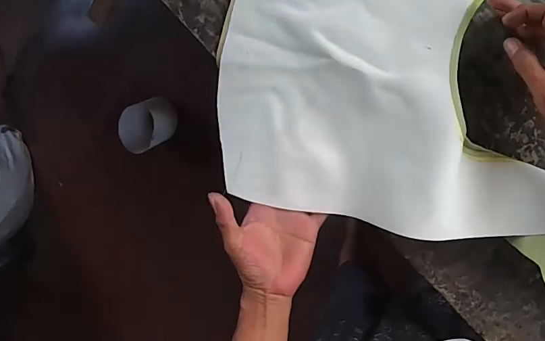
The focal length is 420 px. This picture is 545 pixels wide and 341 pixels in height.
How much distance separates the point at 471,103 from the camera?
0.374 metres

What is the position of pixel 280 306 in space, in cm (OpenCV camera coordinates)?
(0.4, 14.1, 42.2)

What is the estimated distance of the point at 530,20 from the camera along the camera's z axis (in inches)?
11.10

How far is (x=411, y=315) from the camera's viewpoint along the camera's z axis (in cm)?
57.8

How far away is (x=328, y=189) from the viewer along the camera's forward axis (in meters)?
0.421

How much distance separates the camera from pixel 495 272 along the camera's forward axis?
1.365ft

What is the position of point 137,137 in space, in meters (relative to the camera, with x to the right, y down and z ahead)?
(-0.423, -0.105, 1.236)

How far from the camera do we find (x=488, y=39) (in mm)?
350

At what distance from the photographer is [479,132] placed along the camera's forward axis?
38.2 cm

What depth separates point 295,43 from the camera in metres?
0.403

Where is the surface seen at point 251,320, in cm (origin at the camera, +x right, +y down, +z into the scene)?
(-2.7, 15.3, 41.4)

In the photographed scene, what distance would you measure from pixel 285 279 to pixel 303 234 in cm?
5.1

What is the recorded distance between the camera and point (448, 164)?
35.9 cm

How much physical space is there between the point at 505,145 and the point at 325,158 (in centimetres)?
18.8
